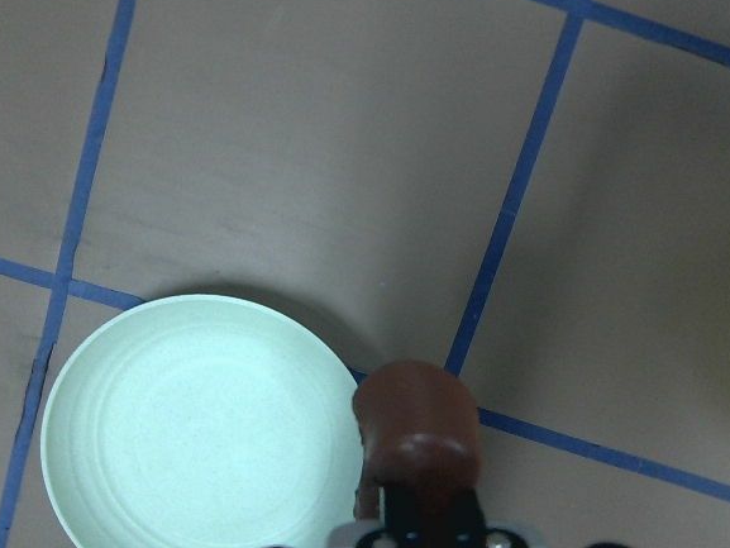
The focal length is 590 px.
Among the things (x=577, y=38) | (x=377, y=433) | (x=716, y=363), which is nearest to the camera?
(x=377, y=433)

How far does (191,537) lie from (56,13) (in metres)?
0.319

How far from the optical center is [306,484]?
35.1 centimetres

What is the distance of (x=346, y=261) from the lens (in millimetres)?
346

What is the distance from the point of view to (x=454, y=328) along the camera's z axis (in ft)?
1.144

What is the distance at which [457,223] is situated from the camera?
340 millimetres

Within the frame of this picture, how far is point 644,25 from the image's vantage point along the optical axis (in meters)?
0.321

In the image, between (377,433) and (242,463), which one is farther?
(242,463)

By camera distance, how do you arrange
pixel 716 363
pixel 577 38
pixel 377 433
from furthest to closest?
pixel 716 363 → pixel 577 38 → pixel 377 433

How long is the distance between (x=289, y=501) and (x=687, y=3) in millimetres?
367

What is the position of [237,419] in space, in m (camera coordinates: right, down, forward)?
(-0.078, 0.089, 0.357)

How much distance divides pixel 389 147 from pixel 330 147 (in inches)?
1.31

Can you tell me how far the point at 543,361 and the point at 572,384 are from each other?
0.076ft

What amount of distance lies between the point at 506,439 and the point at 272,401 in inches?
5.72

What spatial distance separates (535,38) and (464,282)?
5.59 inches

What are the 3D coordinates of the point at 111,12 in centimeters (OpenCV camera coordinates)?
(-14.1, -14.6, 33.1)

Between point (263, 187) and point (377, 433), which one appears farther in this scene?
point (263, 187)

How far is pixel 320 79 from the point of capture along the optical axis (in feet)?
1.089

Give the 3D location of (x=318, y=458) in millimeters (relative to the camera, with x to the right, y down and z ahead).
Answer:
(-28, 111, 349)

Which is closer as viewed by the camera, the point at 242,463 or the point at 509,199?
the point at 509,199

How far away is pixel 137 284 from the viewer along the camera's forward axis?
351 mm

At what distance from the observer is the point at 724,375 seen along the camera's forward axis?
346mm

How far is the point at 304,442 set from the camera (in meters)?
0.353
